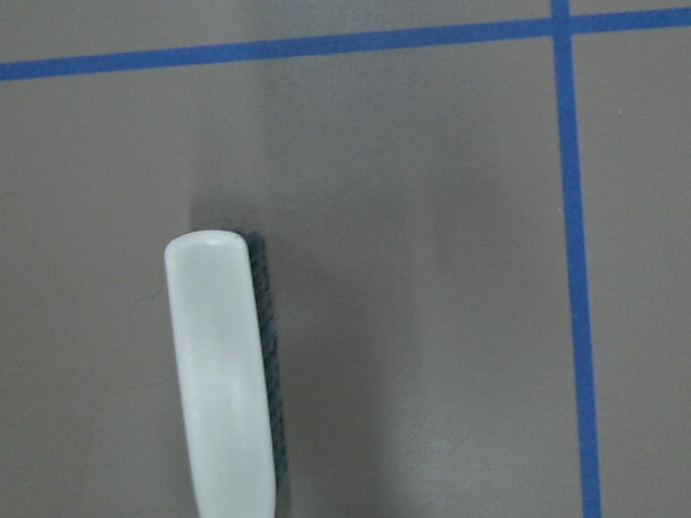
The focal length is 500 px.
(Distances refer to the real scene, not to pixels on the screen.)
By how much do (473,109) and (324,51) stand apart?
0.287ft

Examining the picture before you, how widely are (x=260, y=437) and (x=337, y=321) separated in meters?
0.073

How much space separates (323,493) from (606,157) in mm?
240

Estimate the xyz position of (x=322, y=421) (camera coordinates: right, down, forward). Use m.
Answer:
(-0.014, 0.091, 0.276)

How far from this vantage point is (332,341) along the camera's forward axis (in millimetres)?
276

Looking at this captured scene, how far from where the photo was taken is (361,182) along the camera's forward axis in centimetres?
27.4

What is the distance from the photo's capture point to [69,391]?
282 millimetres

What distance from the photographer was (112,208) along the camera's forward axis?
0.918 ft

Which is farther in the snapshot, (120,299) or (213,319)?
(120,299)

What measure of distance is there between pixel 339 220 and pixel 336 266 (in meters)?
0.025

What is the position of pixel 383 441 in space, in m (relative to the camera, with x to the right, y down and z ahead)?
(0.020, 0.102, 0.275)

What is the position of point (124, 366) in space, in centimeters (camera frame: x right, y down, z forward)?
(-12.5, 6.1, 28.1)

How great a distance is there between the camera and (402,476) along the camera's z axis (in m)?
0.275

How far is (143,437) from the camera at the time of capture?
281mm

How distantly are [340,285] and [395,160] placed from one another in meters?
0.075

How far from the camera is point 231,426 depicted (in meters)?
0.234

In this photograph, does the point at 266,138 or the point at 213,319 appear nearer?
the point at 213,319

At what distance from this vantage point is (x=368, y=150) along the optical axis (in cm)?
27.4

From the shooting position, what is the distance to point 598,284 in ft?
0.885

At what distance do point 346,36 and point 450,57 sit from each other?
58 millimetres

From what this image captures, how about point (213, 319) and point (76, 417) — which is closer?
point (213, 319)
